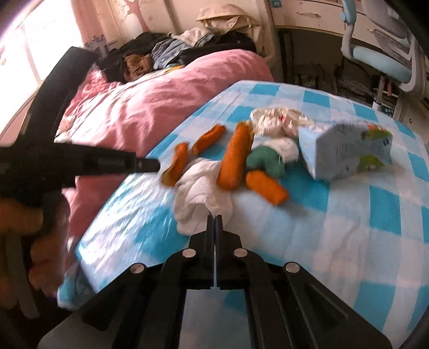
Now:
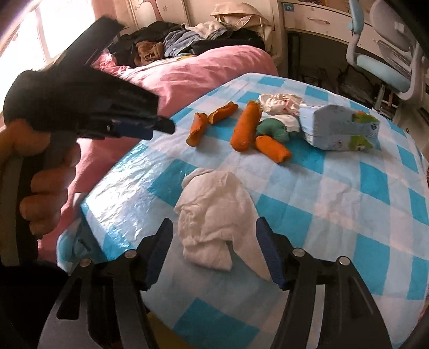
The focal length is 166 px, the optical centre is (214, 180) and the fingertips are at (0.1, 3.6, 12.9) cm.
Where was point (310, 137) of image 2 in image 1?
[312, 169]
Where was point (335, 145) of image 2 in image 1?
[341, 171]
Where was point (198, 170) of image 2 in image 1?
[181, 221]
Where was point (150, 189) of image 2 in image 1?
[135, 241]
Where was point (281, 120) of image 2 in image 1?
[276, 148]
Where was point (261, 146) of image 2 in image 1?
[252, 185]
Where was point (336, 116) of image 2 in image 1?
[343, 138]
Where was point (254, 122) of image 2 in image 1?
[244, 153]
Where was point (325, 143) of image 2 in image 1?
[330, 172]
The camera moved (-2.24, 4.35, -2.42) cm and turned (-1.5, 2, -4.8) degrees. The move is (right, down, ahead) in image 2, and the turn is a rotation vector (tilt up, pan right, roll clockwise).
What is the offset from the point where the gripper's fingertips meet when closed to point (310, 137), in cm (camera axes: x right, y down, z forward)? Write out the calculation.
Match in image 1: (312, 169)
Lens distortion: too large to triangulate
Estimated depth ≈ 17.0 cm
Right of the camera ≈ 11.5 cm
Down from the camera ≈ -5.1 cm
Offset = (right, down, depth) − fingertips = (11.5, -5.1, 17.0) − (0.1, 3.6, 12.9) = (11.4, -8.7, 4.1) cm
Is that point where the fingertips would close? no
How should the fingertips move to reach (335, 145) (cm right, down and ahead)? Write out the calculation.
Match in image 1: (341, 171)
Lens distortion: too large to triangulate
Estimated depth ≈ 17.1 cm
Right of the camera ≈ 15.8 cm
Down from the camera ≈ -4.6 cm
Offset = (right, down, depth) − fingertips = (15.8, -4.6, 17.1) − (0.1, 3.6, 12.9) = (15.7, -8.2, 4.2) cm
Is that point where the fingertips would close? no
